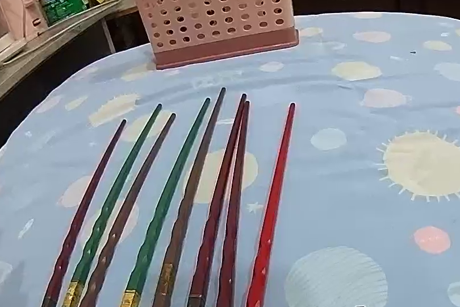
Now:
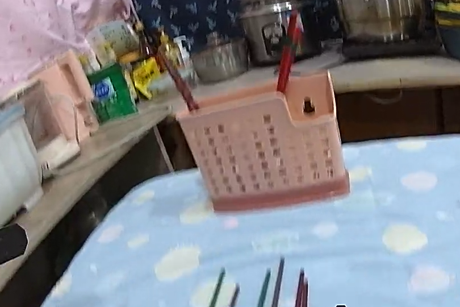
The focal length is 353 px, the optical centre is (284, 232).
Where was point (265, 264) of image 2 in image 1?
[204, 95]
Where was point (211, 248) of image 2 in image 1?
[149, 92]
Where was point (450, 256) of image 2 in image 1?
[405, 84]
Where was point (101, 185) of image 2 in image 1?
[47, 79]
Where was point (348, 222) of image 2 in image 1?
[296, 61]
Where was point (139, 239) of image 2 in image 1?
[77, 100]
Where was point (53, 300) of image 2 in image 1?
out of view
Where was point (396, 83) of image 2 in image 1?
out of view
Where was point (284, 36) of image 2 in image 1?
out of view
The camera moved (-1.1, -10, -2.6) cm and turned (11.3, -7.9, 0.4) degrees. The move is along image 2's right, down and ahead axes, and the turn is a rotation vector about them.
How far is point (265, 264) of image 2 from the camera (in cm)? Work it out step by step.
Match in image 1: (204, 95)
Lens distortion: too large to triangulate
Estimated depth ≈ 36.8 cm
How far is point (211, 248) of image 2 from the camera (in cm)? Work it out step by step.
Match in image 1: (149, 92)
Lens distortion: too large to triangulate
Estimated depth ≈ 41.5 cm
